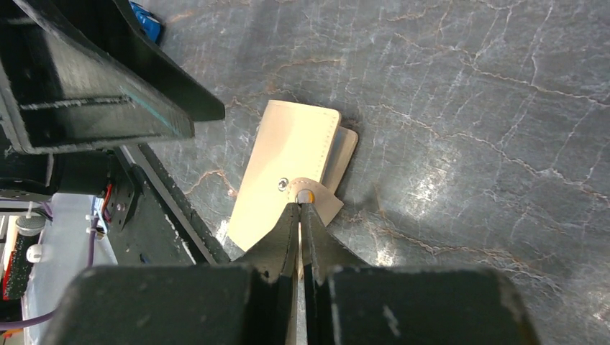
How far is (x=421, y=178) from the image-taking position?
15.9 centimetres

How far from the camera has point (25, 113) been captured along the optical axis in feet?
0.498

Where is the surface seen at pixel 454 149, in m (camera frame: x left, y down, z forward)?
(-0.073, -0.012, 0.150)

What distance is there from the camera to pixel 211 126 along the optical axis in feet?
0.967

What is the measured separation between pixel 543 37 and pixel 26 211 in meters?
0.882

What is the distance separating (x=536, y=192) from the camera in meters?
0.127

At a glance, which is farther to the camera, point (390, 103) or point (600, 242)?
point (390, 103)

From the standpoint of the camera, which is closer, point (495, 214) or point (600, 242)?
point (600, 242)

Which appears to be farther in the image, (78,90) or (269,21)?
(269,21)

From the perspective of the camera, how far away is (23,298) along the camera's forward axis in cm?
74.7

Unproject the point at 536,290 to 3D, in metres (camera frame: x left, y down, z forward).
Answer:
(-0.093, 0.047, 0.123)

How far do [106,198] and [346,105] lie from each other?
376 mm

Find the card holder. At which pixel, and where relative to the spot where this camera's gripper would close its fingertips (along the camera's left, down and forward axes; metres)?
[288,165], offset (0.008, -0.022, 0.046)

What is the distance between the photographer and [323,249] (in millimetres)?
88

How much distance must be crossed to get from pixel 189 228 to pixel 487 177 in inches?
10.43

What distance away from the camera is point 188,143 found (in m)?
0.320

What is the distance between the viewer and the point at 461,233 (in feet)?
0.471

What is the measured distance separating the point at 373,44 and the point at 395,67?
0.077ft
